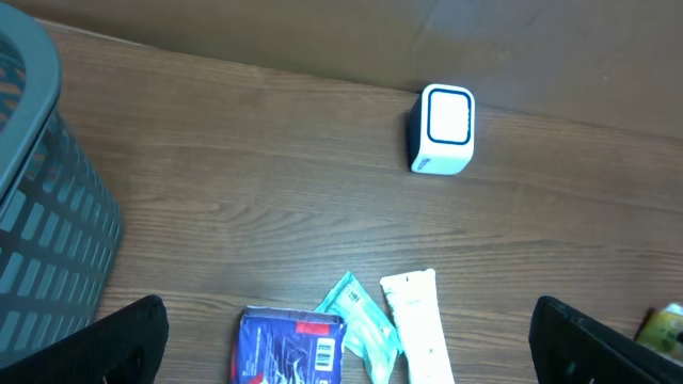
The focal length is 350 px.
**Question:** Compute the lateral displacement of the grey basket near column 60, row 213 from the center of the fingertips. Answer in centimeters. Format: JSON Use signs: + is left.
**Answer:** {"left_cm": 23.6}

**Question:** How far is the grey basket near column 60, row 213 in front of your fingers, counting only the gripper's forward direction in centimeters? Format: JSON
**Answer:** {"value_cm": 17.8}

